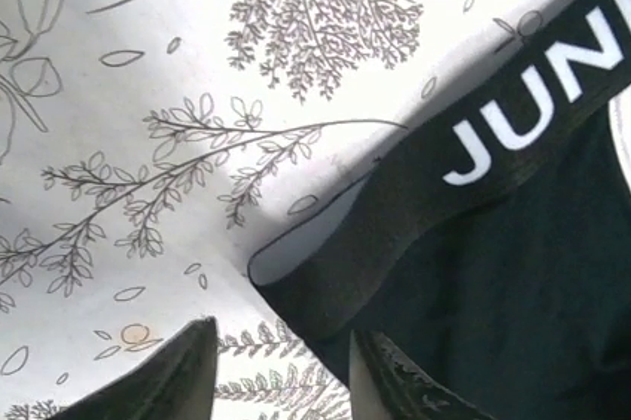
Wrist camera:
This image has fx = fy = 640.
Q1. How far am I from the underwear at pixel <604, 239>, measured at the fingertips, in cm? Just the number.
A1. 11.9

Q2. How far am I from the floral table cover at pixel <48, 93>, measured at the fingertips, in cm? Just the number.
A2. 7.6

